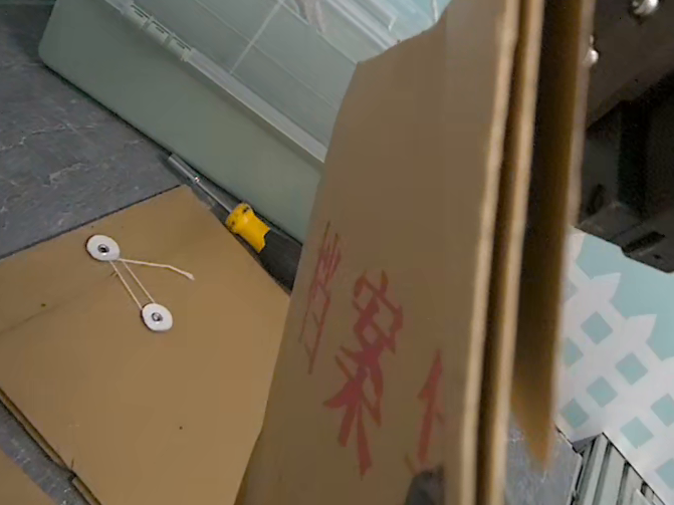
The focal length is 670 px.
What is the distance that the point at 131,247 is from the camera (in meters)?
0.58

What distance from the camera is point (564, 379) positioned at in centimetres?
84.4

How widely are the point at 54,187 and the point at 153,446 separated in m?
0.21

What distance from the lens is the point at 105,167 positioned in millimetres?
624

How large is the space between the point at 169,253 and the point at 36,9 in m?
0.28

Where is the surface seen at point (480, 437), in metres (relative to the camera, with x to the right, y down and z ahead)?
(0.016, 0.018, 0.075)

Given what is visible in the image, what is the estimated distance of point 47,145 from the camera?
0.60 m

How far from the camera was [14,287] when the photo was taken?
508 mm

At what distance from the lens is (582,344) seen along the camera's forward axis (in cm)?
81.7

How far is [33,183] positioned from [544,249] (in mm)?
554

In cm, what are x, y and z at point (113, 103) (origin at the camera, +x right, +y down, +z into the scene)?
(-19.9, -13.3, 65.2)

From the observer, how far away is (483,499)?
0.07m

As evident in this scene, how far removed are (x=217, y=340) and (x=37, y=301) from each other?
5.25 inches

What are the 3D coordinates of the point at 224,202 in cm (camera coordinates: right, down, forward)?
(-10.2, -5.0, 68.1)

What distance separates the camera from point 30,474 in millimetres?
453

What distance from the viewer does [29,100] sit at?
0.61 m
